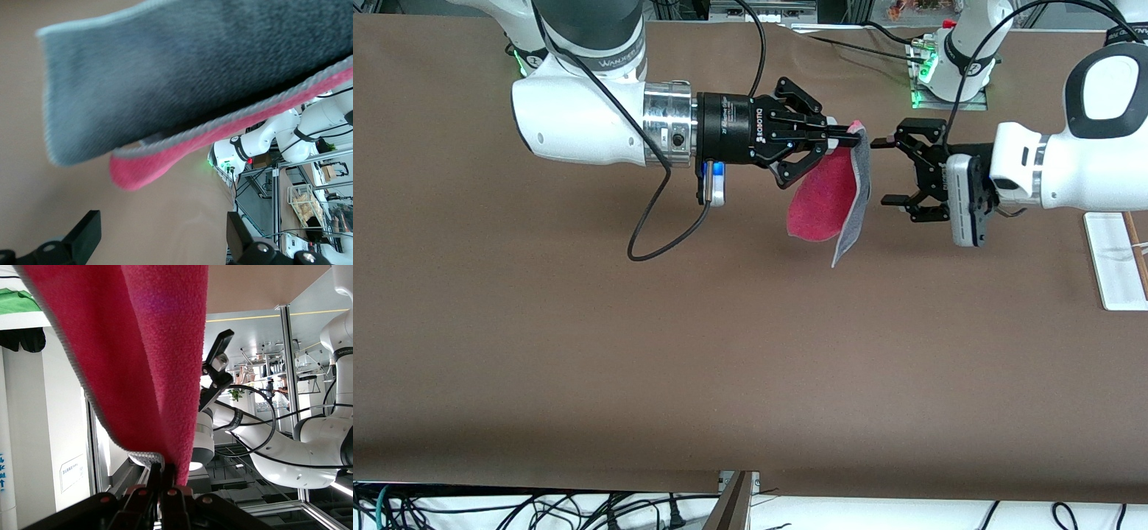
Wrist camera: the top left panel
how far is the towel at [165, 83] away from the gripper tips 9.9 centimetres
